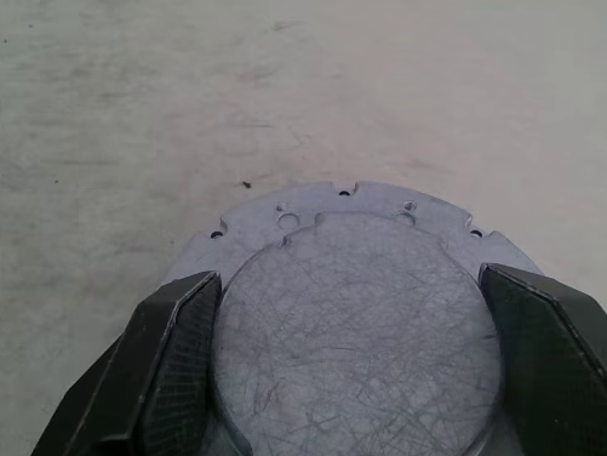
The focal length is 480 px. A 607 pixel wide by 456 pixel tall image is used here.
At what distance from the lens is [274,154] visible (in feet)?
0.508

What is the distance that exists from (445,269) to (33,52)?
16.9 cm

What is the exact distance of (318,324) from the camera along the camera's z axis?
0.092 metres

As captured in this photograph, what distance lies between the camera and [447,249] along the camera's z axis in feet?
0.350

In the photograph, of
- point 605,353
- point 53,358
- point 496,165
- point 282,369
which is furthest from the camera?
point 496,165

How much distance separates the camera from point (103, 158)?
0.150 meters

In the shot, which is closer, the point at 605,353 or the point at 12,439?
the point at 605,353

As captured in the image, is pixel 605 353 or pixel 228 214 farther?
pixel 228 214

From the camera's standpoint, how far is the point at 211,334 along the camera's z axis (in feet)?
0.301

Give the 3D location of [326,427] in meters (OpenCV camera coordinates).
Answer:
(0.004, 0.033, 0.078)

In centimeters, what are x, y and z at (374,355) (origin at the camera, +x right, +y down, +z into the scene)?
(1.3, 2.4, 8.7)

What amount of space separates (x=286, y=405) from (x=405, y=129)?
0.365ft

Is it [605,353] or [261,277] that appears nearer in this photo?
[605,353]

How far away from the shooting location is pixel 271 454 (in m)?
0.076

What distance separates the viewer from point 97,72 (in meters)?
0.174

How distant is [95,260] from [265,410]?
0.072 meters

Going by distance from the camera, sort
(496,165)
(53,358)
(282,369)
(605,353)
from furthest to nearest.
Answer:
(496,165), (53,358), (282,369), (605,353)

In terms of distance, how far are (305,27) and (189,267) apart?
13.0cm

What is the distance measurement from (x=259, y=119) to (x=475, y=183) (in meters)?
0.074

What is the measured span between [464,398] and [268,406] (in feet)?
0.113

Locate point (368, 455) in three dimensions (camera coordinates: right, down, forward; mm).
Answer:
(11, 37, 75)

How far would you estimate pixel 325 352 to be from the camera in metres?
0.088

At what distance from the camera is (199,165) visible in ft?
0.494
